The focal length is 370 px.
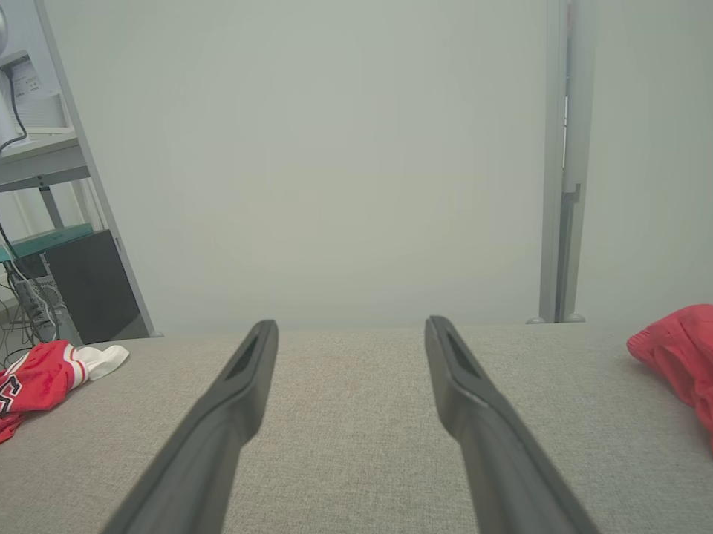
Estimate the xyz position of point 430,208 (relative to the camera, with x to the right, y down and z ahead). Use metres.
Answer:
(0.140, -0.112, 0.716)

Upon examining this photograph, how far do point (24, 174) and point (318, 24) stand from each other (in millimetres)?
888

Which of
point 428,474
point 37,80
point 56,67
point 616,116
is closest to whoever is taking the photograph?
point 428,474

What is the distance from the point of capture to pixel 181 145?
774mm

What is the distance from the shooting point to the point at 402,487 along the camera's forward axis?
240 mm

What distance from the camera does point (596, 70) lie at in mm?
605

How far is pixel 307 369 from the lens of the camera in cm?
40.6

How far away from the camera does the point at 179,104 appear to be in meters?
0.747

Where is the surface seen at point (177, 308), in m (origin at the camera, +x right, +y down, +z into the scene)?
(-0.455, 0.106, 0.908)

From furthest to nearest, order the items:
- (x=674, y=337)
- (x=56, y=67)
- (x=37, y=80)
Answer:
(x=37, y=80), (x=56, y=67), (x=674, y=337)

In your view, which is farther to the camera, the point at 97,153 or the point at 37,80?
the point at 37,80

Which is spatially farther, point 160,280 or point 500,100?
point 160,280

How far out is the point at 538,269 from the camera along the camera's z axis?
0.711 metres

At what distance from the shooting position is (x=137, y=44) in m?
0.728

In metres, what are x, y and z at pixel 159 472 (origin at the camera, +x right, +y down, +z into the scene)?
(-0.033, 0.034, 0.057)

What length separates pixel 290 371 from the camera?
407 mm

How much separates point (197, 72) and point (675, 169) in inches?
34.18

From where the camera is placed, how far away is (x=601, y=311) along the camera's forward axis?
71.3 cm

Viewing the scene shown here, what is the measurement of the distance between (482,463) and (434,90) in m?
0.692

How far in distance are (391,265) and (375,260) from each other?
34 mm

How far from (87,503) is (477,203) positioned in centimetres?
68.7

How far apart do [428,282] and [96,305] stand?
150.5cm

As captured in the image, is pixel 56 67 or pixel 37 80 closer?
pixel 56 67
